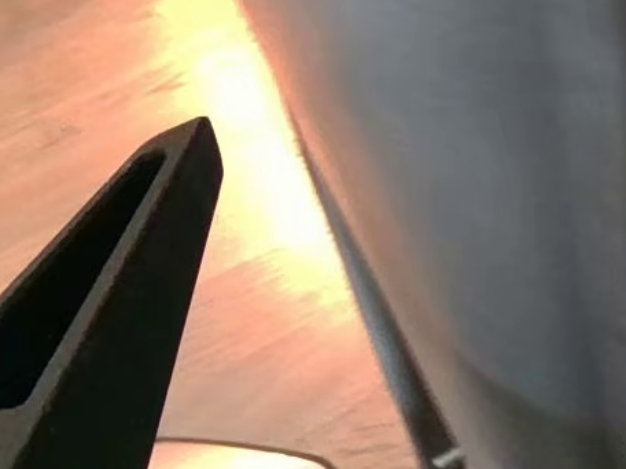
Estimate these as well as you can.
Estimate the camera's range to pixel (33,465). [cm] 8.0 cm
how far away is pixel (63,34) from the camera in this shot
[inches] 60.6 in
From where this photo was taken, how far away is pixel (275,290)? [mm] 1042 mm
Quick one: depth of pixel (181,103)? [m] 1.321 m
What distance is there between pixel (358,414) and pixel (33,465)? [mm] 844 mm
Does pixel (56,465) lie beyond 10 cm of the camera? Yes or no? no
